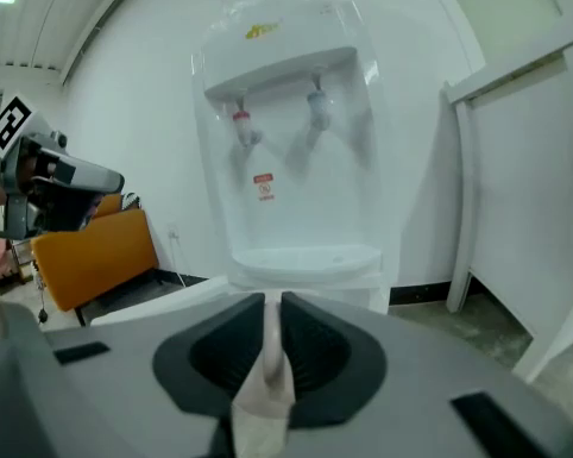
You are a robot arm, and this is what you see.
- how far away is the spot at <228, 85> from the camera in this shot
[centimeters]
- ~22.1 centimetres
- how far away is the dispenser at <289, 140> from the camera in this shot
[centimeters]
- ~25.9 centimetres
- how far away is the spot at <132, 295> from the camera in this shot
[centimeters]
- ~97.5 centimetres
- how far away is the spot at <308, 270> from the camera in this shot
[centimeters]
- ~25.1 centimetres
